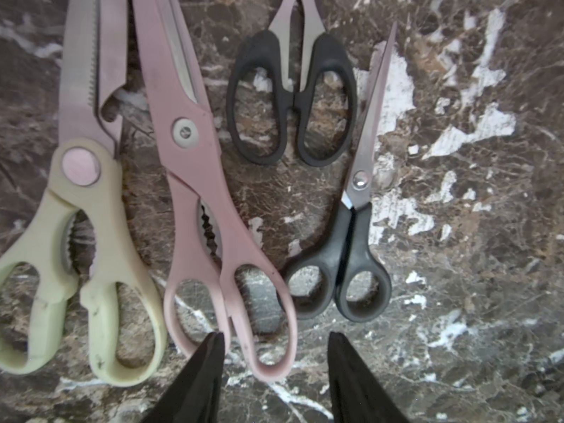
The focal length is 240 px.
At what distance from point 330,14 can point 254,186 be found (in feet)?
0.26

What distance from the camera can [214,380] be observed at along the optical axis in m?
0.08

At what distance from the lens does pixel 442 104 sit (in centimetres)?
11.7

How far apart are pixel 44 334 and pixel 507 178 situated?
0.818 feet

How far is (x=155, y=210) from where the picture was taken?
11.6 cm

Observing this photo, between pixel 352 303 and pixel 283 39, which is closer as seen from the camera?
pixel 283 39

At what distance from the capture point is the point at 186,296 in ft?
0.42

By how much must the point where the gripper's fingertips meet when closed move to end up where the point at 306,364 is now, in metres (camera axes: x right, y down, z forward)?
(0.018, 0.040, 0.054)

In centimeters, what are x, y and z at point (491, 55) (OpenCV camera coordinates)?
(9.9, -6.9, 11.4)

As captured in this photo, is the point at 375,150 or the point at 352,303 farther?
the point at 352,303

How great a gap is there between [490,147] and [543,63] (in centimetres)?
4.1

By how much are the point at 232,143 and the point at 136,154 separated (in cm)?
4.4

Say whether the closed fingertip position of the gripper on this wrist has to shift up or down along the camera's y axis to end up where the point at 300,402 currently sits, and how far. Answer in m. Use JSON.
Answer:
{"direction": "down", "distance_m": 0.068}

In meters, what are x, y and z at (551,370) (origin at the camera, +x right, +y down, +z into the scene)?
(0.189, 0.105, 0.172)

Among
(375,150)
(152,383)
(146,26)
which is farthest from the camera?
(152,383)

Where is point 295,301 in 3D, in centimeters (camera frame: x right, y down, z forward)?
(0.8, 4.8, 13.7)

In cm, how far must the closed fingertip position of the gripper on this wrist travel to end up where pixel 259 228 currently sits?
5.1

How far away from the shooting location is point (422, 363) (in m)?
0.16

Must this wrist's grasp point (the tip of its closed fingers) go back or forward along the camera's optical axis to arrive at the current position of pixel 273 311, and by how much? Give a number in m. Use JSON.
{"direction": "forward", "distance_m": 0.042}

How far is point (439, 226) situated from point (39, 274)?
0.21 meters

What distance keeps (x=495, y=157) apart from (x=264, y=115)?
0.402ft

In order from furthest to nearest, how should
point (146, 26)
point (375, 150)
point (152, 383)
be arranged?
point (152, 383)
point (375, 150)
point (146, 26)

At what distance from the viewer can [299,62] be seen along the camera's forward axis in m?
0.11

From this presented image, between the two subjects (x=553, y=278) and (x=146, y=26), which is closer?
(x=146, y=26)

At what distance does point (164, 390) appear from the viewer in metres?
0.14

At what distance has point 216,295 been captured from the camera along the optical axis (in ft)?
0.40

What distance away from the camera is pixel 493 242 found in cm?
14.0
